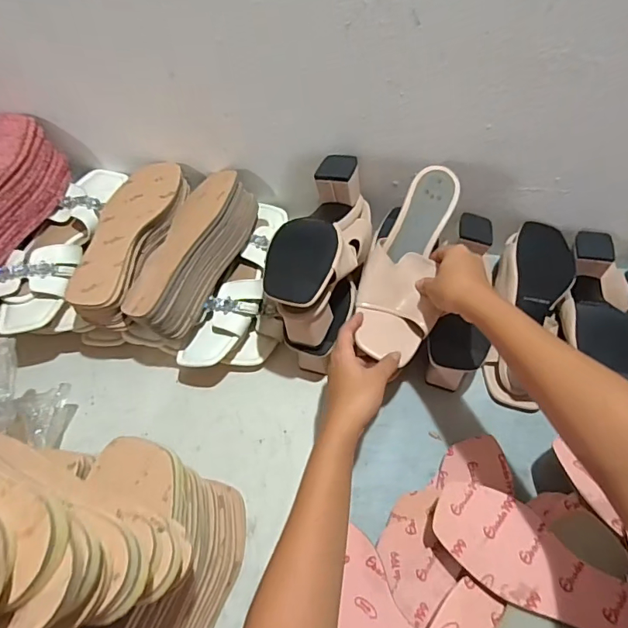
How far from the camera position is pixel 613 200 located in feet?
1.957

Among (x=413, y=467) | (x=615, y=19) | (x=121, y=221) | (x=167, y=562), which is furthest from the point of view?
(x=121, y=221)

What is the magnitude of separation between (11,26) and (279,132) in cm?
34.2

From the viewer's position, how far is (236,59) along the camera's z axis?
0.557 meters

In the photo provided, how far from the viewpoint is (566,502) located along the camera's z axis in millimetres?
455

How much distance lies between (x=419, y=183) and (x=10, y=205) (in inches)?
20.31

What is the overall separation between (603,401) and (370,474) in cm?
31.1

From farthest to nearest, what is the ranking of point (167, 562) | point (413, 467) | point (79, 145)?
point (79, 145) > point (413, 467) > point (167, 562)

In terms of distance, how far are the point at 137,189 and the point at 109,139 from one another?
9.2 cm

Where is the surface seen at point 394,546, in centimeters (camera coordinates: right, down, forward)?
(8.9, 25.8, 49.7)

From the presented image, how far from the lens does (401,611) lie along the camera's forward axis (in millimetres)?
454

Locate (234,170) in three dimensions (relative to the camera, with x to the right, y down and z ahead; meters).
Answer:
(-0.109, -0.198, 0.674)

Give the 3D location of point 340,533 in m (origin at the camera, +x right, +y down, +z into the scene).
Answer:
(0.024, 0.191, 0.393)

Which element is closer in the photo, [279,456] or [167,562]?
[167,562]

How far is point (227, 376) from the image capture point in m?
0.649

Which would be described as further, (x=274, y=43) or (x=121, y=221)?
(x=121, y=221)

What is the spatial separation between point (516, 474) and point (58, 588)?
524 millimetres

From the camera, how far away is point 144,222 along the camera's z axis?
2.044ft

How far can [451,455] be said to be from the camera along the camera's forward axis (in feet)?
1.827

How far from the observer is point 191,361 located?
1.978 ft

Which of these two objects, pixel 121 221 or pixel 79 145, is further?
pixel 79 145

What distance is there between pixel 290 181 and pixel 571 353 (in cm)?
45.7

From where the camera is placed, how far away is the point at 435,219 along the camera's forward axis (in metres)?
0.554
